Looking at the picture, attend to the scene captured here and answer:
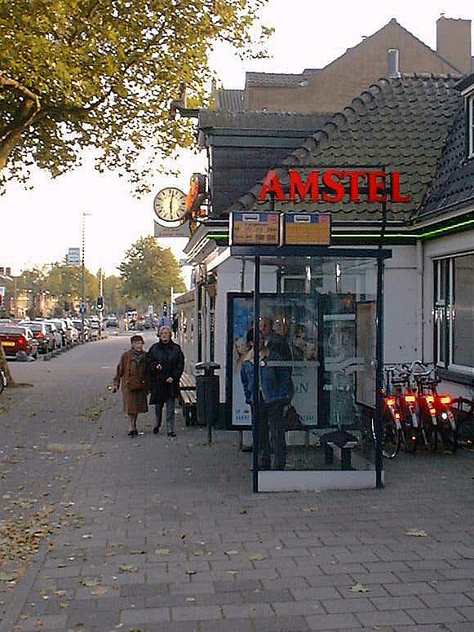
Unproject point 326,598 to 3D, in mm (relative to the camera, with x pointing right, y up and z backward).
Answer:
(588, -1853, -6394)

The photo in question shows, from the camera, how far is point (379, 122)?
17570 millimetres

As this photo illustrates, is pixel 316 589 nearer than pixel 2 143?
Yes

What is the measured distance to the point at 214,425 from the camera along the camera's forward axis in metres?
16.5

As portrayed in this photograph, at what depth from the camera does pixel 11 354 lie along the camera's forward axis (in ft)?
136

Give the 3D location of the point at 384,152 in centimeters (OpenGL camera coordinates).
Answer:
(260, 287, -1702)

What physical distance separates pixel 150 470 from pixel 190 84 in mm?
12181

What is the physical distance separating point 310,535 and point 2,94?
644 inches

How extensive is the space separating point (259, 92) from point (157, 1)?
2042 cm

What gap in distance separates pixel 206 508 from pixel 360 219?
7769 millimetres

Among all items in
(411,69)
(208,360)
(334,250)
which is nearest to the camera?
(334,250)

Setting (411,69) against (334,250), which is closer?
(334,250)

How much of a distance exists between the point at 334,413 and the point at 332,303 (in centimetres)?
122

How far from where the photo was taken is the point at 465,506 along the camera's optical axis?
929 centimetres

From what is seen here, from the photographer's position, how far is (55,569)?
7325 millimetres

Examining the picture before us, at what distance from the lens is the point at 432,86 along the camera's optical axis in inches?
733

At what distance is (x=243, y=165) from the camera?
60.2 feet

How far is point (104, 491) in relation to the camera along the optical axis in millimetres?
10546

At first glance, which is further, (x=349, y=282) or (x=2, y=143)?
(x=2, y=143)

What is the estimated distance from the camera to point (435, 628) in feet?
18.9

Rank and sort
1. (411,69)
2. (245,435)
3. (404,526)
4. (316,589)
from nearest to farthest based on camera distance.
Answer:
(316,589) < (404,526) < (245,435) < (411,69)

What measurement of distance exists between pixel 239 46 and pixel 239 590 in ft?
57.8

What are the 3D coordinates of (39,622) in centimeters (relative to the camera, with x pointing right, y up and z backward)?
(-122, -189, -605)
